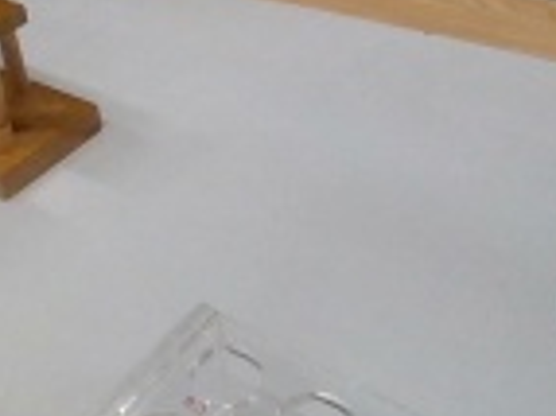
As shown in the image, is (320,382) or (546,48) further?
(546,48)

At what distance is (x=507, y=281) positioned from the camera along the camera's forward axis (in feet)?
1.08

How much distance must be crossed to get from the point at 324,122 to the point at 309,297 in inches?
4.37

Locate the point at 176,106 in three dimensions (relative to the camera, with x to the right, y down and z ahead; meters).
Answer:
(-0.051, -0.051, 0.425)

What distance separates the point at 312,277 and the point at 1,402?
122 millimetres

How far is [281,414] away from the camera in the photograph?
0.20 metres

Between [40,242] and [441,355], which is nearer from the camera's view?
[441,355]

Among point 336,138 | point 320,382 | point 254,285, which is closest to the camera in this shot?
point 320,382

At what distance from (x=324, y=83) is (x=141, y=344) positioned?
18.1 centimetres

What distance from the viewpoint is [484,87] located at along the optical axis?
0.42m

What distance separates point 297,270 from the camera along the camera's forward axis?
0.34 meters

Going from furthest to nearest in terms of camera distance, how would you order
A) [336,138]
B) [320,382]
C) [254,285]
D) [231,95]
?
[231,95] → [336,138] → [254,285] → [320,382]

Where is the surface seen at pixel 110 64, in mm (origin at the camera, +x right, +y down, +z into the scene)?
(-92, -80, 464)

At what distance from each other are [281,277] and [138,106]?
0.465ft

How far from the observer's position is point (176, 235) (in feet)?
1.16

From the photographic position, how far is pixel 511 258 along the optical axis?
0.34 metres

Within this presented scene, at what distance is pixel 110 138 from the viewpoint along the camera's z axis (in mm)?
408

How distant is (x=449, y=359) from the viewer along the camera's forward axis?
0.30 meters

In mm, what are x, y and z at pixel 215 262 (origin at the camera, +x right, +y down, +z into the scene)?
(-25, 21, 340)

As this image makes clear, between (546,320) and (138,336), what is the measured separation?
0.14 metres

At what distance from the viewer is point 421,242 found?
344 mm

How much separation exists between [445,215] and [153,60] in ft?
0.62
